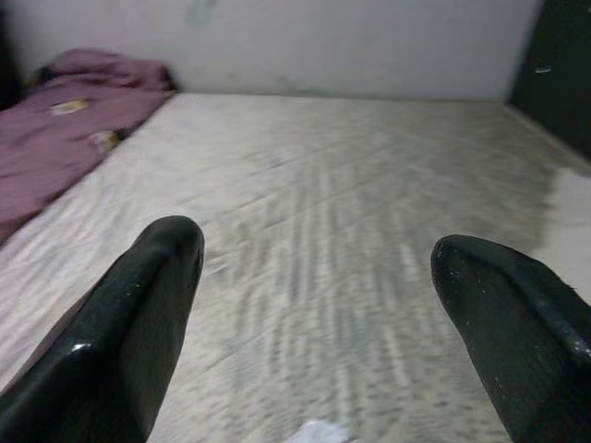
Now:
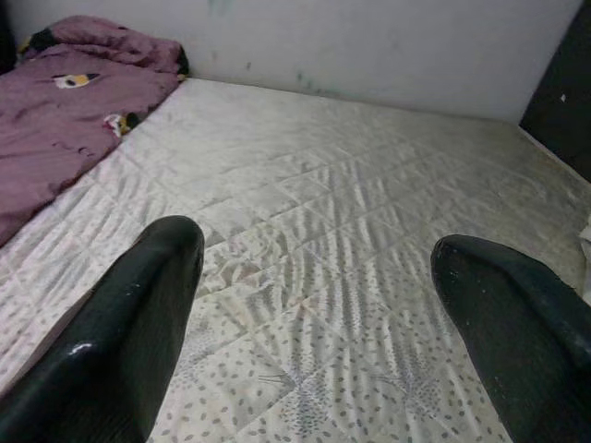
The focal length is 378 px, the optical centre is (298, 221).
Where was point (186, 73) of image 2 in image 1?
[174, 89]
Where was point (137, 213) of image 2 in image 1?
[113, 216]
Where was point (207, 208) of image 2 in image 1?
[180, 208]
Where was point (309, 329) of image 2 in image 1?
[259, 302]
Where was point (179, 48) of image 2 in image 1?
[165, 67]
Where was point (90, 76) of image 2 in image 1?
[84, 101]
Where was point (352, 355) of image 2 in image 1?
[296, 323]
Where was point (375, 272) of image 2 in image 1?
[331, 250]
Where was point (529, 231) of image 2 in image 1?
[498, 201]
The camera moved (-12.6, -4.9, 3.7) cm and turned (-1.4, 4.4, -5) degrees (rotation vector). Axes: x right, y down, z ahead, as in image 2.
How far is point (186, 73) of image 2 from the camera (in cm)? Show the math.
In image 1: (174, 89)
Lens distortion: small
Corrected for the turn = (174, 89) rotated by (1.4, -4.4, 5) degrees = (153, 63)
Parallax in x = 153 − 186 = -33 px
Pixels from centre = 153 − 298 = -145 px
Depth = (focal length × move right − pixels from centre × move ahead) / parallax = (378 × (-12.6) − (-145) × 3.7) / (-33) = (-4762.8 − (-536.5)) / (-33) = -4226.3 / (-33) = 128.1 cm
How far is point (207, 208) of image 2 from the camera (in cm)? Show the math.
In image 1: (180, 208)
Lens distortion: small
Corrected for the turn = (180, 208) rotated by (1.4, -4.4, 5) degrees = (149, 186)
Parallax in x = 149 − 207 = -58 px
Pixels from centre = 149 − 298 = -149 px
Depth = (focal length × move right − pixels from centre × move ahead) / parallax = (378 × (-12.6) − (-149) × 3.7) / (-58) = (-4762.8 − (-551.3)) / (-58) = -4211.5 / (-58) = 72.6 cm
